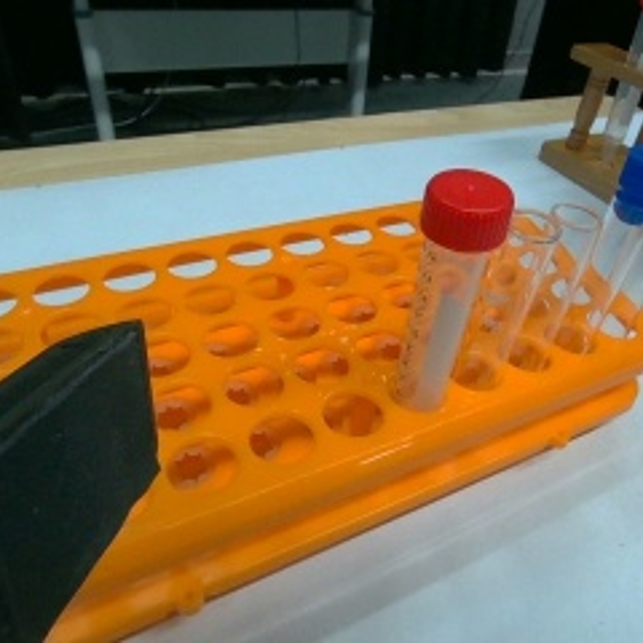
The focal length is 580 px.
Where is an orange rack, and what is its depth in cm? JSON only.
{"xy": [298, 459], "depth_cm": 16.5}
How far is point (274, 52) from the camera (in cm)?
168.6
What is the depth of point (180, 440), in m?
0.16
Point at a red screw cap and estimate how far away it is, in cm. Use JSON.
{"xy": [467, 202], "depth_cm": 12.9}
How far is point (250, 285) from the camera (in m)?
0.22
